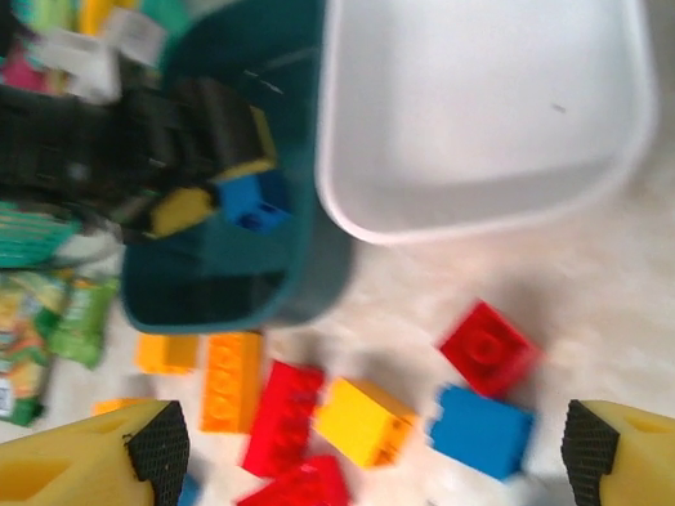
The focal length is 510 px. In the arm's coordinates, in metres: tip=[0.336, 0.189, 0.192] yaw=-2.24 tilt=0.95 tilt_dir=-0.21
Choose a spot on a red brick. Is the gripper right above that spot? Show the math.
Red brick: at (488, 349)
Going straight down, the gripper lands at: (572, 426)
Offset right in the image ≈ -0.025 m
Offset up in the image ≈ 0.033 m
Image right, in the arm's axes = (cos(yaw), sin(yaw)) = (cos(-2.24), sin(-2.24)) = (-0.620, -0.784)
Image up, in the arm's axes = (-sin(yaw), cos(yaw)) = (0.784, -0.620)
Move = offset right × image right + offset up × image up = -0.025 × (-0.620, -0.784) + 0.033 × (0.784, -0.620) = (0.041, -0.001) m
Goal = tip + move = (0.336, 0.189) + (0.041, -0.001) = (0.377, 0.188) m
Distance to move = √(0.041² + (-0.001)²) = 0.041 m
Lined up (within 0.02 m)? 0.041 ≥ 0.02, so no
